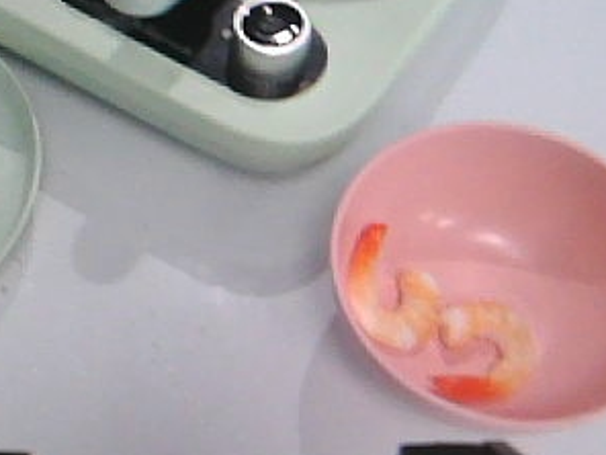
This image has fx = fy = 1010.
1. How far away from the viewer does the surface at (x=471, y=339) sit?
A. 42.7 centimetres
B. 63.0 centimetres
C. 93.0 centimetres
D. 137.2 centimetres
A
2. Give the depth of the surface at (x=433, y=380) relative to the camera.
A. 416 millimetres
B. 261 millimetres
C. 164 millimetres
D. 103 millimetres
A
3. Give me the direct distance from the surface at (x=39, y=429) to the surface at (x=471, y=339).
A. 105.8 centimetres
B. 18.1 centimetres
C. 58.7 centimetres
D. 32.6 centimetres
B
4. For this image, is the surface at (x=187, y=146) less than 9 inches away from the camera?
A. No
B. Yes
A
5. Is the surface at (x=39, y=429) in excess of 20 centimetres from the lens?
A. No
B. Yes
B
